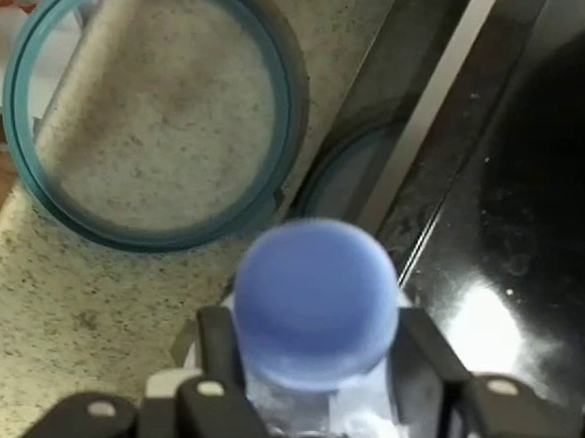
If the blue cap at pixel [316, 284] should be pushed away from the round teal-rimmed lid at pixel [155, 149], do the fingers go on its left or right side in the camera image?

Left.

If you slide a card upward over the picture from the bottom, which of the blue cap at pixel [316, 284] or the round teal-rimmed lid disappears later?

The round teal-rimmed lid.

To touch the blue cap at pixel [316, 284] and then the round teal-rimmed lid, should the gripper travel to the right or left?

Left.

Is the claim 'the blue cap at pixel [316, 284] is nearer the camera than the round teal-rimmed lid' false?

No.

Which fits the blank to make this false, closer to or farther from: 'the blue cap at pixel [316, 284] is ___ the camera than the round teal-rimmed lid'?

Farther from.

